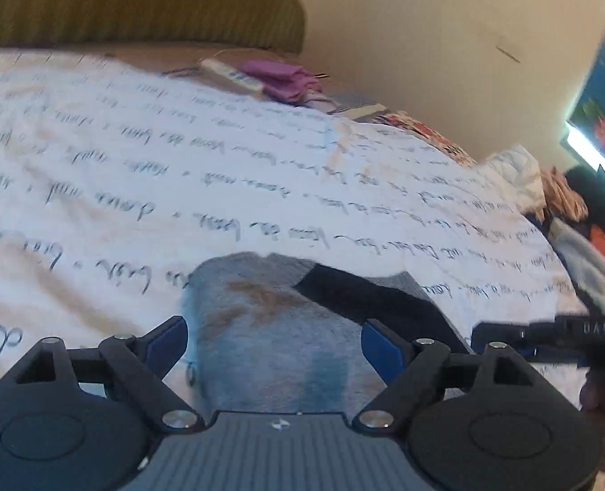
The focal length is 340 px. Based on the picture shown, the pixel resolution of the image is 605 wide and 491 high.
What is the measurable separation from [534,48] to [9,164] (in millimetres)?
2272

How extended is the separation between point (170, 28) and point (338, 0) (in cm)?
129.9

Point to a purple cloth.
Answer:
(288,79)

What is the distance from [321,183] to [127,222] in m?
0.241

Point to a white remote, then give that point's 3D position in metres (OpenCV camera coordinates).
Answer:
(234, 75), at (-0.161, -0.418, 0.734)

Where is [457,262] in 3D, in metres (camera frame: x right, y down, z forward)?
(0.198, 0.022, 0.395)

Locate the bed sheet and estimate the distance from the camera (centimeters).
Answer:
[104, 167], 24.7 centimeters

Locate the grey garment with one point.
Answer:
[265, 324]

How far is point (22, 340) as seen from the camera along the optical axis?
0.118m

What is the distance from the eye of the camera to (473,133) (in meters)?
1.718

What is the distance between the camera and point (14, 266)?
14.2 centimetres

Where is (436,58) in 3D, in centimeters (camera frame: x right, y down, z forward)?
(80.1, -108.7, 162.9)

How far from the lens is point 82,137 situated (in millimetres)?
262

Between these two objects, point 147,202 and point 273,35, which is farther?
point 273,35

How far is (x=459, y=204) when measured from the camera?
53.5 centimetres

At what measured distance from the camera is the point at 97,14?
0.615m

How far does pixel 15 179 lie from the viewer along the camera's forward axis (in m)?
0.185

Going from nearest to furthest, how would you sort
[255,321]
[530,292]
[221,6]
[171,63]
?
1. [255,321]
2. [530,292]
3. [171,63]
4. [221,6]

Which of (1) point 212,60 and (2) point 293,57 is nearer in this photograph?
(1) point 212,60

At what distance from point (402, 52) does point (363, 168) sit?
1667 millimetres

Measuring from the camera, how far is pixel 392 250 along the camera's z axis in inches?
13.65

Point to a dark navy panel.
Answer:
[355, 297]
